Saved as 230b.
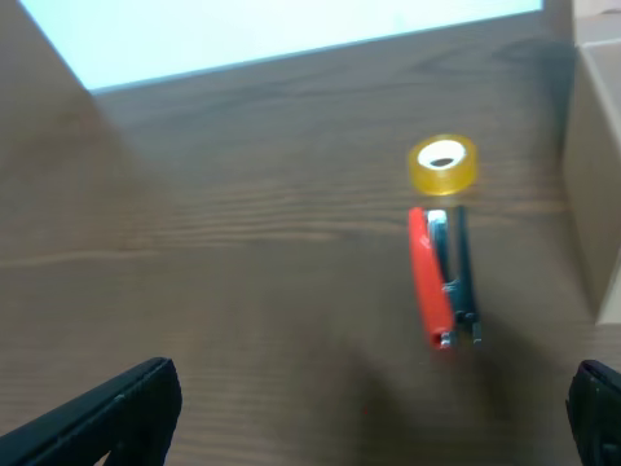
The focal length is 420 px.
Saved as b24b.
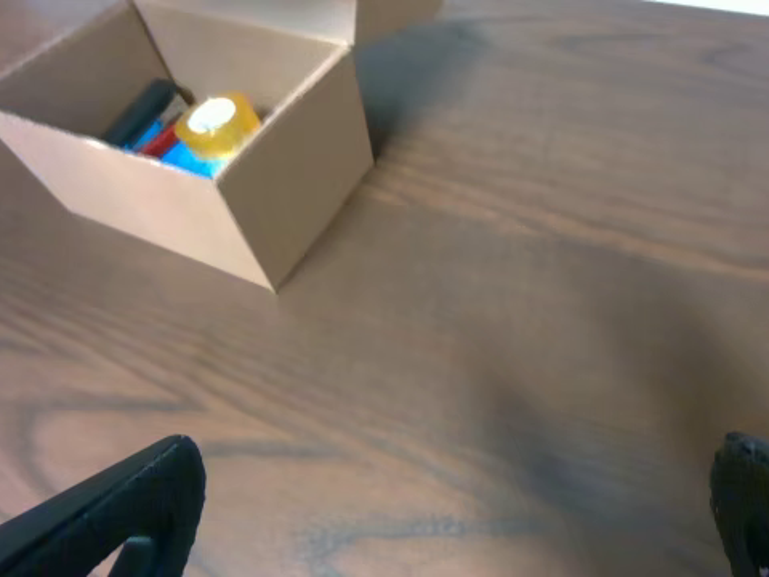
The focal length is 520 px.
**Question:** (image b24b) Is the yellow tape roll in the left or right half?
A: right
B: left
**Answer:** B

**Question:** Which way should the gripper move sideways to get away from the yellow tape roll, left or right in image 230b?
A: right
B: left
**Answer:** B

